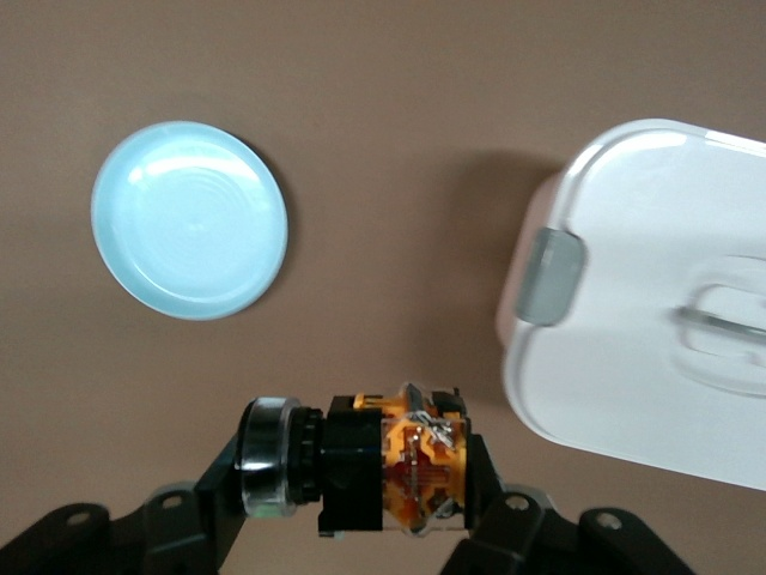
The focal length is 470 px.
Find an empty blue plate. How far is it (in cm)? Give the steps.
Location: (189, 219)
Opposite edges: (116, 147), (262, 293)
Apparent size = √((262 - 116)² + (293 - 147)²) = 206 px
True size ≈ 18.9 cm
Depth = focal length × true size / apparent size = 470 × 18.9 / 206 = 43.1 cm
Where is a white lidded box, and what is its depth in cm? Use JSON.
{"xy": [646, 301], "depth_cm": 31.6}
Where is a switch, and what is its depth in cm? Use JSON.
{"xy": [413, 462], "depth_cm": 13.1}
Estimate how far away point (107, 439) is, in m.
0.504
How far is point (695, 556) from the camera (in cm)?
53.7
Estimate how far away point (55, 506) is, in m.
0.520
